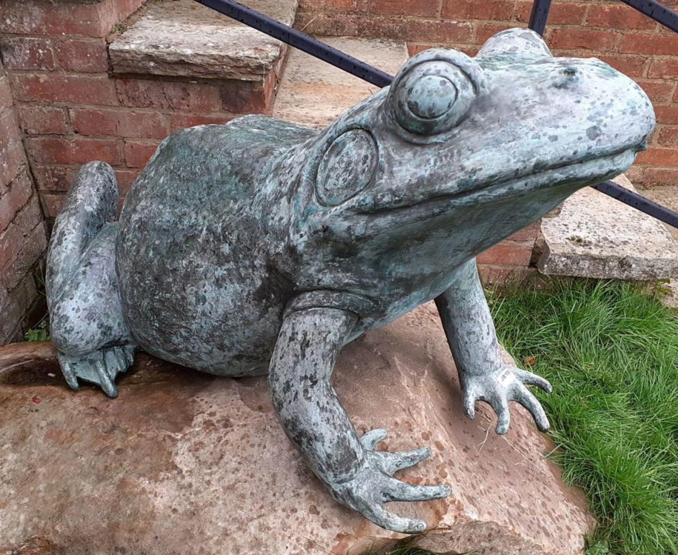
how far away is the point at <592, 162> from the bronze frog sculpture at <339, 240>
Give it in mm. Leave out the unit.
372
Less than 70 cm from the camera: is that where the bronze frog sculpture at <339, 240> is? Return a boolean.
false
